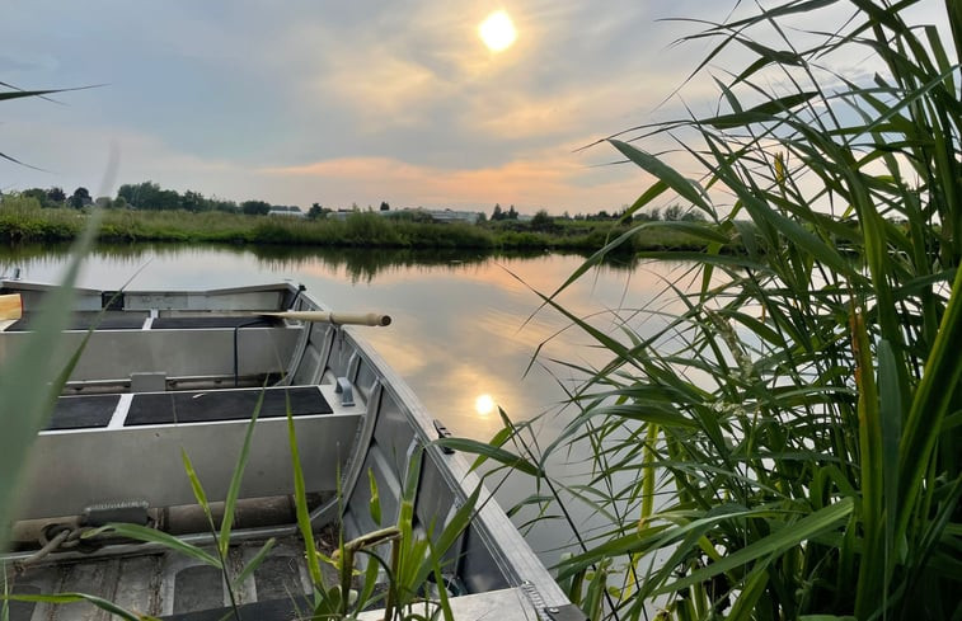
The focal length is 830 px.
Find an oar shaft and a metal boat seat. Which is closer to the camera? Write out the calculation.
Oar shaft: pixel (334, 318), depth ≈ 308.9 cm
Metal boat seat: pixel (224, 404), depth ≈ 246.5 cm
Comparison: 246.5 < 308.9
Closer to the camera: metal boat seat
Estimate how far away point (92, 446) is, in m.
2.194
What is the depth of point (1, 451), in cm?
78.0
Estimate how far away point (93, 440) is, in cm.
219.0
